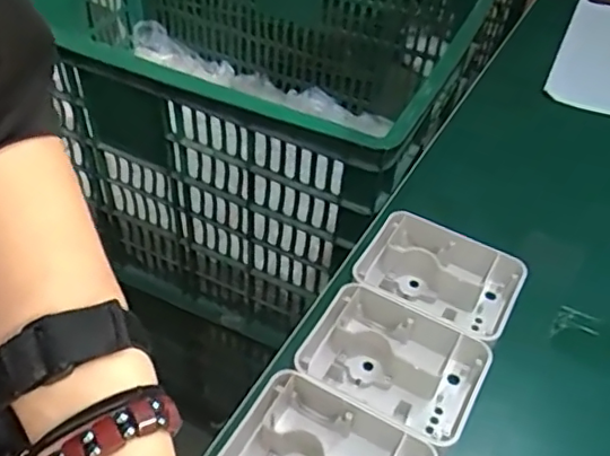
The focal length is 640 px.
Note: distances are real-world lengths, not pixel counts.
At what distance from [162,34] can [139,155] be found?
50.0 cm

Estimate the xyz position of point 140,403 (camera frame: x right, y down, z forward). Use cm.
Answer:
(-6.1, 6.5, 23.7)

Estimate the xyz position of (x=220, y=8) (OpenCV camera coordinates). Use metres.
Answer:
(-0.149, -0.389, 1.131)

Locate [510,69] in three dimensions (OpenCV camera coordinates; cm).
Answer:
(24.9, -19.3, 77.7)

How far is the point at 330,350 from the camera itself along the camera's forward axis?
51.3cm

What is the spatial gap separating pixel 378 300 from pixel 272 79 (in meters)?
0.697

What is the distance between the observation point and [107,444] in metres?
0.227

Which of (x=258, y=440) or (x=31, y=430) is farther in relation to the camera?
(x=258, y=440)

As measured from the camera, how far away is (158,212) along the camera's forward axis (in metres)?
0.855

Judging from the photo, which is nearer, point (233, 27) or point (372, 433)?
point (372, 433)

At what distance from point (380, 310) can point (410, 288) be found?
0.183 feet

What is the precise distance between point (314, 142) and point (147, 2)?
0.711 m

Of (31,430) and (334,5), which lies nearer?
(31,430)

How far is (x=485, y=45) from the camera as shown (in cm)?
178.2

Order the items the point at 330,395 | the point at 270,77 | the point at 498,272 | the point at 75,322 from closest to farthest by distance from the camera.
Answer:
1. the point at 75,322
2. the point at 330,395
3. the point at 498,272
4. the point at 270,77

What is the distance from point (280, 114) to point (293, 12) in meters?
0.715

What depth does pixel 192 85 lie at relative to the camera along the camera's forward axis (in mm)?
639

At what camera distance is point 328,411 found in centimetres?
46.5

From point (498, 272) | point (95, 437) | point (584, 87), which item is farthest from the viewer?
point (584, 87)

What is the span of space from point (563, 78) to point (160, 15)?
75.2cm

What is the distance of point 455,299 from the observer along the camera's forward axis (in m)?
0.536

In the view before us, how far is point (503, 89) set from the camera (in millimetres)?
749

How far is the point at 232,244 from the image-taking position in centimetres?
82.6
